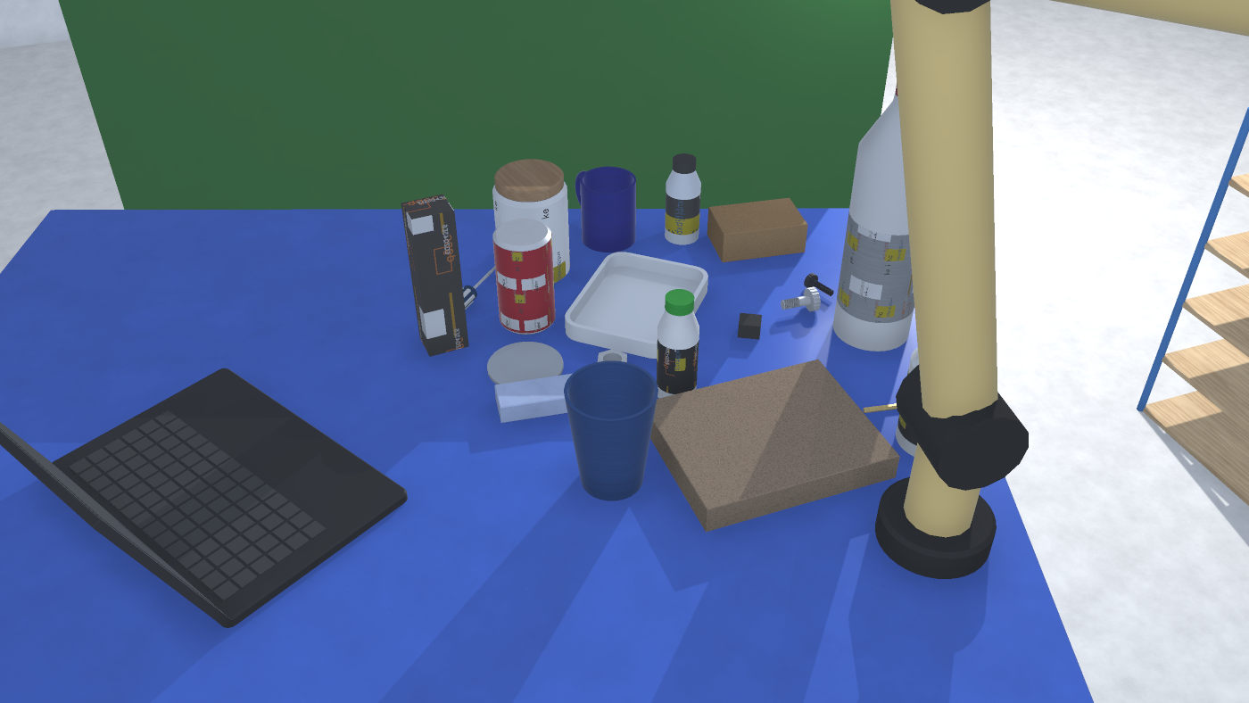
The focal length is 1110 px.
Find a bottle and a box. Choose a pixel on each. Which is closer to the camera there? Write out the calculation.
Bottle: pixel (682, 201), depth: about 141.1 cm
Box: pixel (435, 273), depth: about 120.1 cm
Depths: 120.1 < 141.1
Closer: box
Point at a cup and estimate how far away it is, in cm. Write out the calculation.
Position in the image: (611, 440)
Edges: (592, 495), (616, 361)
Apparent size = sqrt((616 - 592)^2 + (495 - 361)^2) = 136 px
Real size: about 13.1 cm
Distance from the camera = focal length * real size / apparent size = 1110 * 13.1 / 136 = 106.9 cm
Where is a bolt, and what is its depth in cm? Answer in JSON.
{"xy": [806, 301], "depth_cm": 132.0}
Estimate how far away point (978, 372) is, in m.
0.878
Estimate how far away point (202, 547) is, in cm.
101.6
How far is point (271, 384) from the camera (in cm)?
122.4
